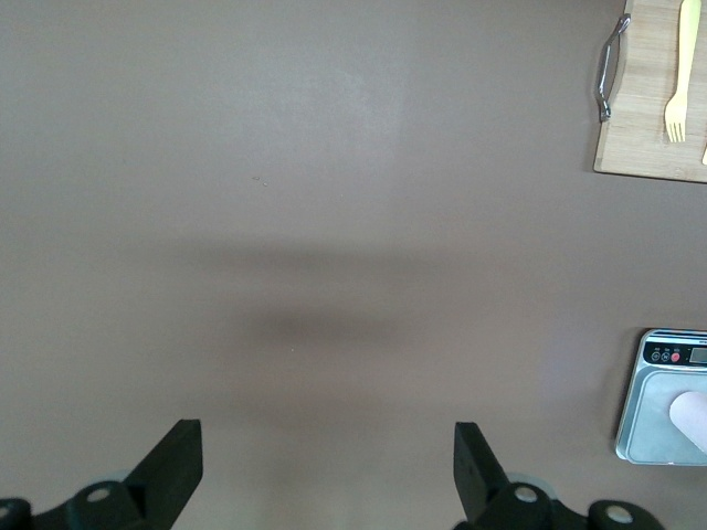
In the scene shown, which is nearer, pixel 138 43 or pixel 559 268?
pixel 138 43

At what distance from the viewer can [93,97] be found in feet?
1.55

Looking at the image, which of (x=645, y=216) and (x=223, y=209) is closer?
(x=223, y=209)

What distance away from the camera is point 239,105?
48.6 centimetres

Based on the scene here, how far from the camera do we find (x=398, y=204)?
52.6cm

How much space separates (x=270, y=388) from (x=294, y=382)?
0.109 ft

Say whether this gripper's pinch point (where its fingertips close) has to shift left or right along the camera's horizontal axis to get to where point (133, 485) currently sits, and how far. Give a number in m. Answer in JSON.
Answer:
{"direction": "left", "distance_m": 0.050}

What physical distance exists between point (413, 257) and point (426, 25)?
268mm

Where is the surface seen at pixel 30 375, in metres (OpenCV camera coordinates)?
(-0.416, 0.135, 0.541)

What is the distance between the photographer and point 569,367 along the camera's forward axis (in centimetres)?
59.7

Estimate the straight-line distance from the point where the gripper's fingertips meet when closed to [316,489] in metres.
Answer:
0.52

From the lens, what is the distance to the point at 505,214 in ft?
1.77

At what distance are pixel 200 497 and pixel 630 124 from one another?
29.58 inches

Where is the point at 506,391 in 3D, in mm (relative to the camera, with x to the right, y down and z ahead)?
(210, 171, 598)

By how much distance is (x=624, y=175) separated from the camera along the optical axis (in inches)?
21.17

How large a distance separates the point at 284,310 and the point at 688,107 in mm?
556

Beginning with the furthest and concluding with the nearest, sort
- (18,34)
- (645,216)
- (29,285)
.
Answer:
(645,216), (29,285), (18,34)

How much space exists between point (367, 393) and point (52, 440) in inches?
16.65

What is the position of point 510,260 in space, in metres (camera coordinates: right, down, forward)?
(0.199, -0.013, 0.553)

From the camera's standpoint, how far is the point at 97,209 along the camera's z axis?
0.50 m

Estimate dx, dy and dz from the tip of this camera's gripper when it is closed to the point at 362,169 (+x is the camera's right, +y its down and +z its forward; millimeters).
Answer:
(17, -182, 348)

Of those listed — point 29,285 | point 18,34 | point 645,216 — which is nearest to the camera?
point 18,34

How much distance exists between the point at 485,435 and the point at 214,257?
0.45 metres

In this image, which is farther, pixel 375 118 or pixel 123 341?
pixel 123 341

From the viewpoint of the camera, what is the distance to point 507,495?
10.5 cm

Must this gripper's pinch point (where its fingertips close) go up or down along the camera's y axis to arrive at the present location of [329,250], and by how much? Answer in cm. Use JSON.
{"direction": "up", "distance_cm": 8.7}

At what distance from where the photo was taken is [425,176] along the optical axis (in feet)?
1.71
